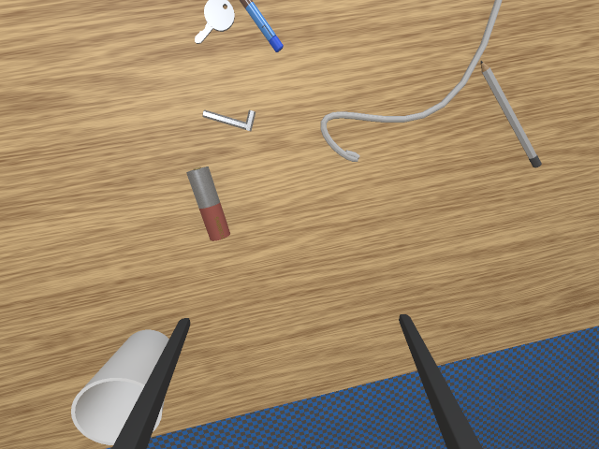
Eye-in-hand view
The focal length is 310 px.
1. Checking: how far is the pencil located at (510, 115) from my camera right now?
32.5 cm
2. Which one is deeper in the image, pixel (346, 4) or pixel (393, 379)?
Pixel (393, 379)
3. Depth order question: does the hex key located at (230, 120) come after pixel (345, 256) going away from the camera?
No
4. Estimate the distance between the camera and pixel (534, 349).
155.6 cm
5. Could you estimate how far pixel (260, 98) is from the camera?
29.4 cm
6. Quick check: how far is the battery located at (209, 203) from the cup located at (117, 398)?
21.6 cm
7. am i right that the battery located at (209, 203) is further from camera than pixel (484, 346)
No
